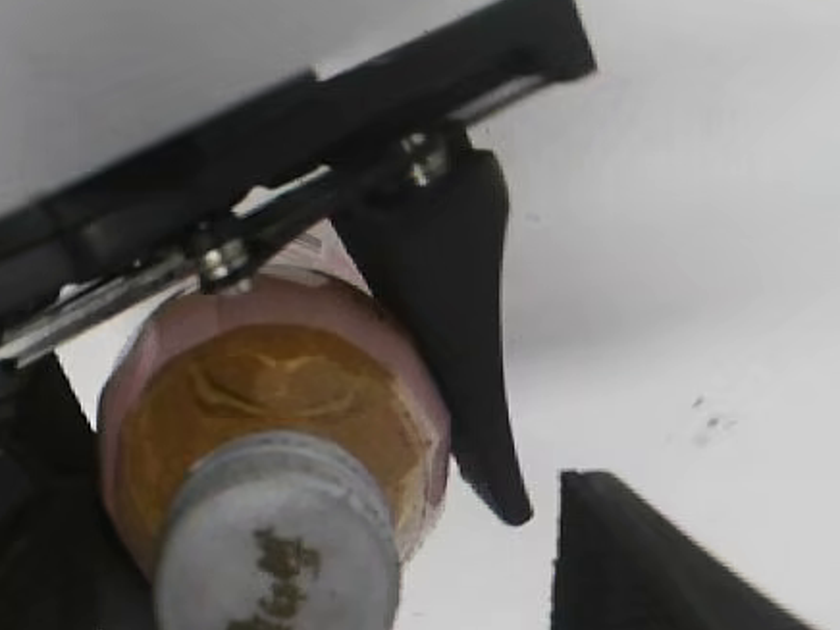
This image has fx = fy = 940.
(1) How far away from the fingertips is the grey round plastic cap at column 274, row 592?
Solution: 1.9 centimetres.
